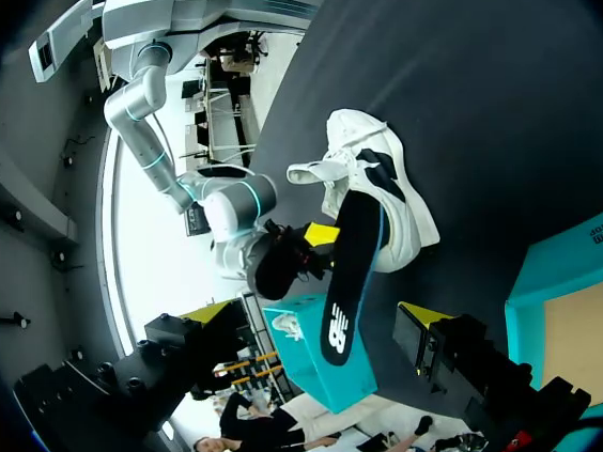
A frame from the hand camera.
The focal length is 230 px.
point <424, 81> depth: 0.24 m
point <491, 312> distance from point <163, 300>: 3.47 m
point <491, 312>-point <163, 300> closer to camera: Point <491, 312>
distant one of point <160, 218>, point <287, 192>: Point <160, 218>
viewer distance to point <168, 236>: 2.95 m
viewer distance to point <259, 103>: 3.04 m
